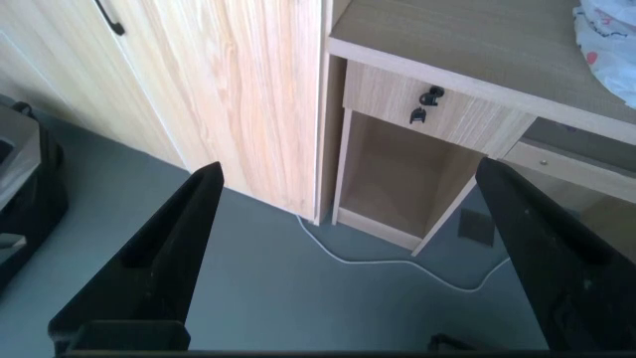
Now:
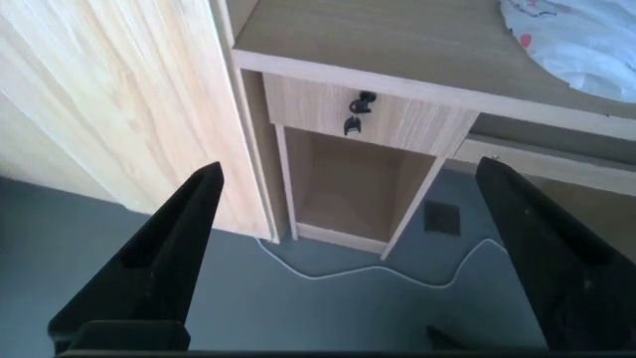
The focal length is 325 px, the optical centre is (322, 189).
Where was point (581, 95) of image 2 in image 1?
[633, 112]
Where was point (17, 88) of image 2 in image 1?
[135, 51]
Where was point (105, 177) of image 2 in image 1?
[181, 139]
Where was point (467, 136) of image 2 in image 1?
[521, 139]
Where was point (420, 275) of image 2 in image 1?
[448, 277]
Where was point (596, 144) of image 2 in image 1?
out of view
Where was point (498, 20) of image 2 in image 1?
[568, 37]
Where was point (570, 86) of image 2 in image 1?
[626, 103]
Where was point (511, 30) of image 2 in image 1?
[580, 46]
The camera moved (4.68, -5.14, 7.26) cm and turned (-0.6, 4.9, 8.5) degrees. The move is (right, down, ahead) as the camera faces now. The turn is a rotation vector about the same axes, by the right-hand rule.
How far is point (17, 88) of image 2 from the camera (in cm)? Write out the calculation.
Same point in image 1: (135, 51)
Lens distortion: too large to triangulate
Depth by eye ~ 54.9 cm
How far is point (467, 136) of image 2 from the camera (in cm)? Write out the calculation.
Same point in image 1: (521, 139)
Lens distortion: small
With the camera's turn undone = (521, 139) rotated by (0.6, -4.9, -8.5) degrees = (476, 112)
Parallax in y = 112 - 136 = -24 px
Pixels from centre = 112 - 189 = -77 px
Depth = (focal length * move down - pixels from centre * move ahead) / parallax = (325 * (-5.14) - (-77) * 7.26) / (-24) = (-1670.5 - (-559.02)) / (-24) = -1111.48 / (-24) = 46.3 cm
